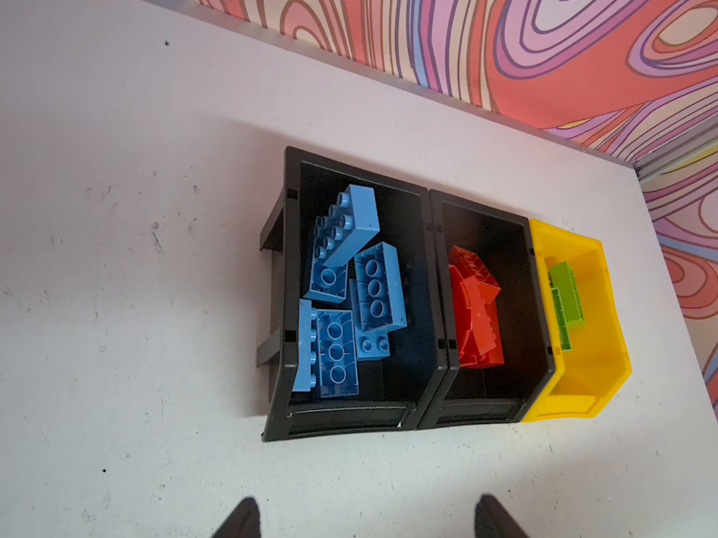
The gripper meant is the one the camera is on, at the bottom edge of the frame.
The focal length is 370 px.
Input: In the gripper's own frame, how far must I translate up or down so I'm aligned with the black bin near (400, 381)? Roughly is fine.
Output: Down 9 cm.
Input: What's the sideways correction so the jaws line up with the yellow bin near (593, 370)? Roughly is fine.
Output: Right 25 cm.
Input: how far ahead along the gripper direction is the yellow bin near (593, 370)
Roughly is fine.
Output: 28 cm.
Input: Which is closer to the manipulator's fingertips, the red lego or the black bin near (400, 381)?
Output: The black bin.
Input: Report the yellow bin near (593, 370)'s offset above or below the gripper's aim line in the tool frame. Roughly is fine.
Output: Down 15 cm.
